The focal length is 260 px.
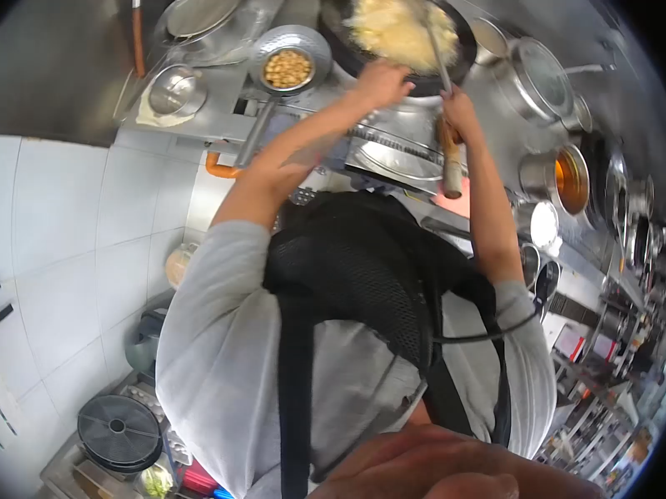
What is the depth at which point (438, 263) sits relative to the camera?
0.800 ft

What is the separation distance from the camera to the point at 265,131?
1.945ft

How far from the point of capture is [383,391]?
16.6 centimetres

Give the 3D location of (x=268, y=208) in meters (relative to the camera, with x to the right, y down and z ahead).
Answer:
(-0.079, -0.051, 0.305)

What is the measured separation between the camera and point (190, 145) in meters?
1.134

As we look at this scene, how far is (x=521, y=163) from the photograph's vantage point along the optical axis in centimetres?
71.0

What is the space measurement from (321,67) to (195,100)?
0.377 m

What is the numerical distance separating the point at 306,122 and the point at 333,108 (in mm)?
54

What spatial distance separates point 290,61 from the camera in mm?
574

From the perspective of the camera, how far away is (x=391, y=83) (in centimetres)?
37.8

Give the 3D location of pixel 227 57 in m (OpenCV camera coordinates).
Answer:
(-0.296, -0.580, 0.550)

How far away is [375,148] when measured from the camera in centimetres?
61.0

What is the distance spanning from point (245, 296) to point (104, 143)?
0.909 meters

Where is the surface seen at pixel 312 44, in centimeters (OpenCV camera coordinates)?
(-4.3, -58.8, 55.0)

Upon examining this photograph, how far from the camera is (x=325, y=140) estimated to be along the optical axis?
363 mm

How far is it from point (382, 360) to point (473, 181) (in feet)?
1.172

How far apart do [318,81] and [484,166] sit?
1.627ft
